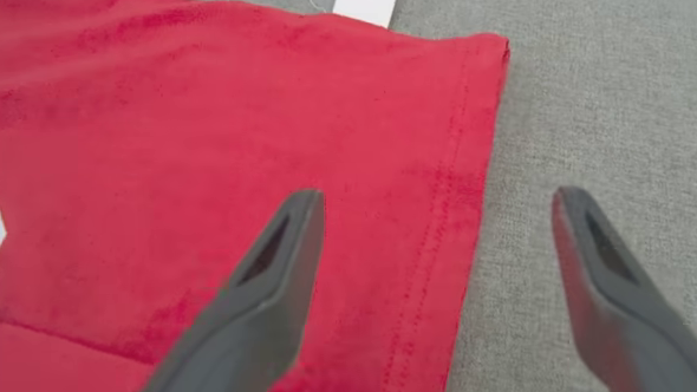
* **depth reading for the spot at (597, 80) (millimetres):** 232
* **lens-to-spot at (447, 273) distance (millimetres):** 185
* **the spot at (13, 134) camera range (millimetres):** 222
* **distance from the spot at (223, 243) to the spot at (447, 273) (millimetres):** 72
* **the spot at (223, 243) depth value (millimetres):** 197
